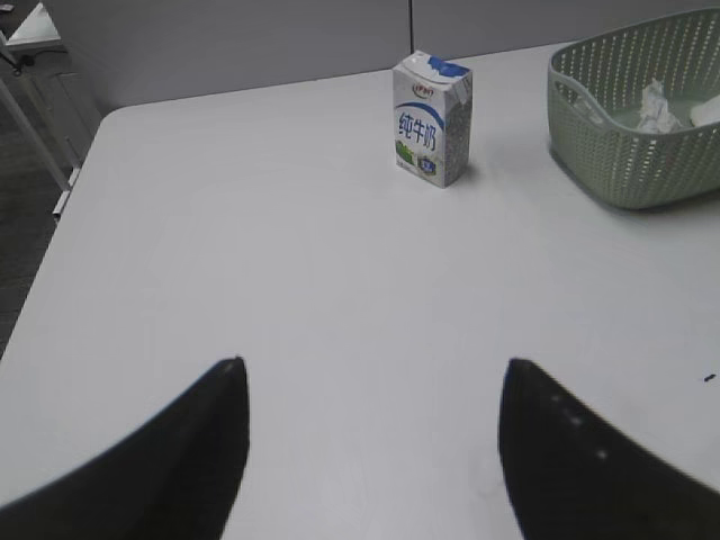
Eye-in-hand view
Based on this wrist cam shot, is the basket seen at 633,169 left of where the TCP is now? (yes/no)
No
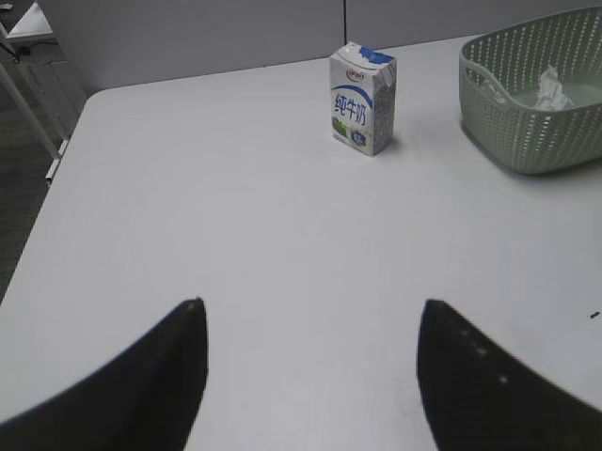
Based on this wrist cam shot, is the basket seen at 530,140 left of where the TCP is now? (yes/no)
No
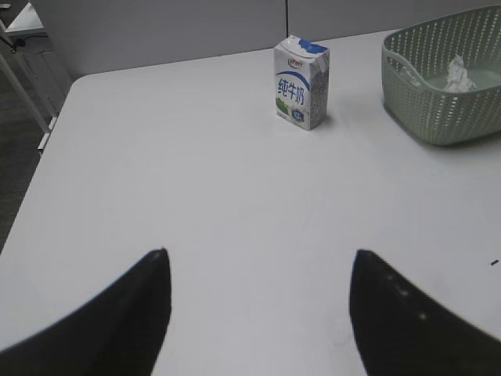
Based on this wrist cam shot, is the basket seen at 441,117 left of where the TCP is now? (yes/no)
No
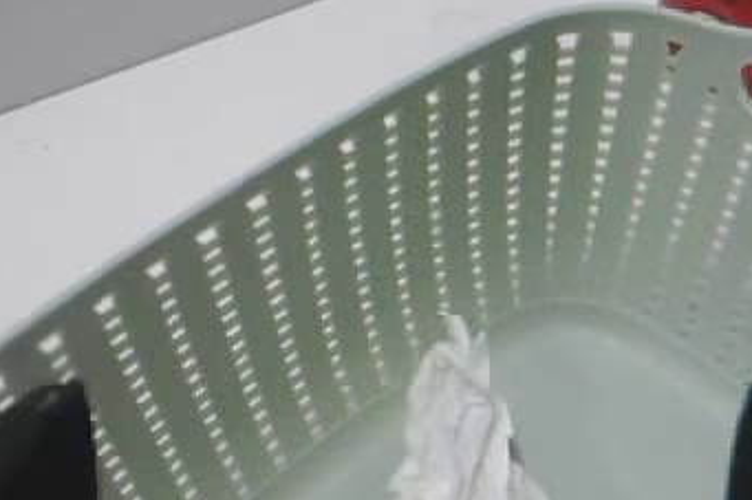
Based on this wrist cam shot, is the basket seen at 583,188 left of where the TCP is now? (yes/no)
No
